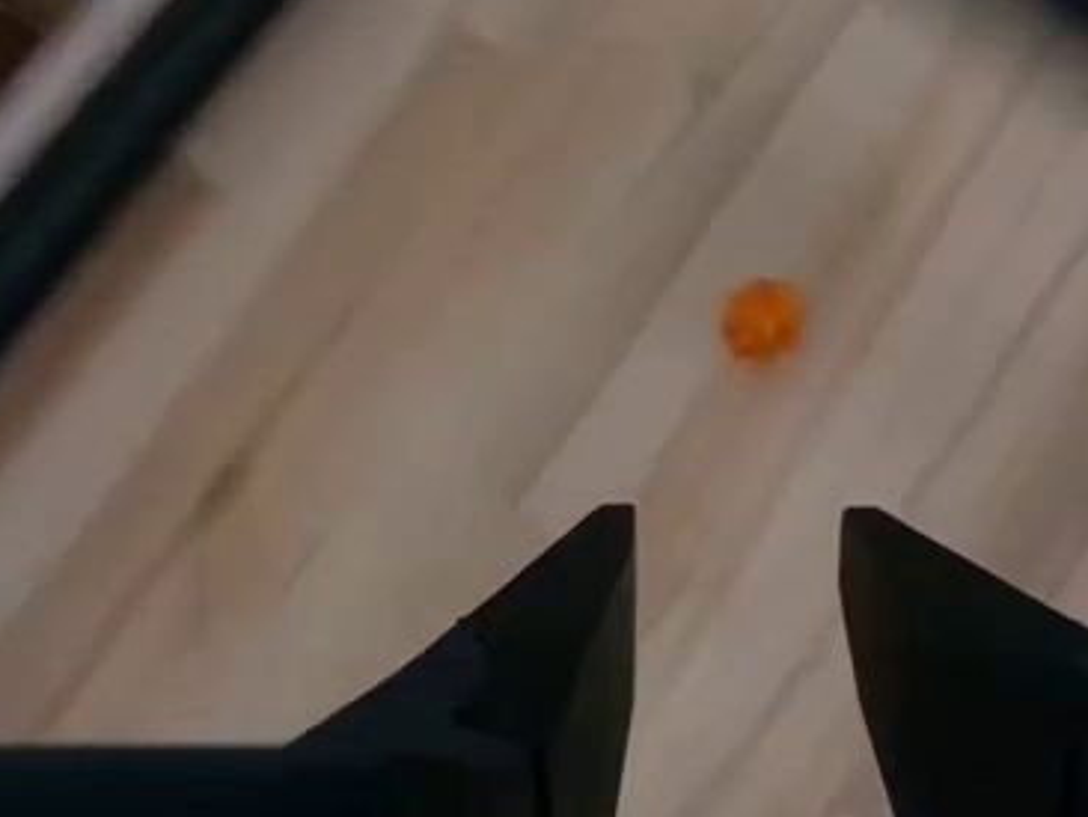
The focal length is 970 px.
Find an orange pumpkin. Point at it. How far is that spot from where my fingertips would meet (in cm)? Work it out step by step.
Where the fingertips would meet: pixel (759, 558), depth ≈ 11.0 cm
Orange pumpkin: pixel (765, 310), depth ≈ 26.5 cm
Forward = object depth - fingertip depth = 26.5 - 11.0 = 15.5 cm
Right of the fingertips ≈ 1.6 cm
Down from the fingertips ≈ -4.1 cm
Straight-line distance = √(forward² + right² + down²) = √(15.5² + 1.6² + (-4.1)²) = 16.1 cm
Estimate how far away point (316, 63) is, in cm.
26.6
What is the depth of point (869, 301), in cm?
27.7
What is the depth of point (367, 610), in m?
0.252
